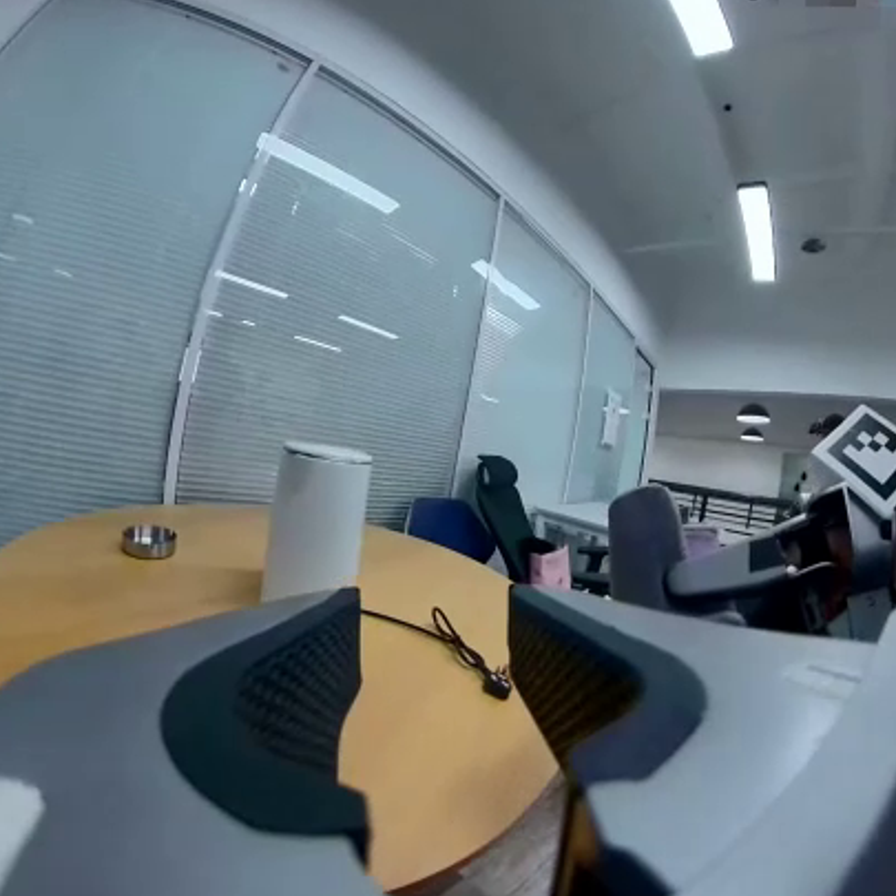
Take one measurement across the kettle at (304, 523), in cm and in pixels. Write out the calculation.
Physical size ≈ 12.4 cm
Opposite edges: (271, 519), (361, 531)
Size in pixels = √((361 - 271)² + (531 - 519)²) = 91 px
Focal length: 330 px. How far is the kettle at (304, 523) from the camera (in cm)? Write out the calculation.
Depth = focal length · physical size / size in pixels = 330 · 12.4 / 91 = 45.0 cm
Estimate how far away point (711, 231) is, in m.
2.558
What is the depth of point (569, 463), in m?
2.301
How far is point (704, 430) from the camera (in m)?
4.753
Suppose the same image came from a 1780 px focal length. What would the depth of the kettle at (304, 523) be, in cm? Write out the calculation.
Depth = focal length · physical size / size in pixels = 1780 · 12.4 / 91 = 242.5 cm
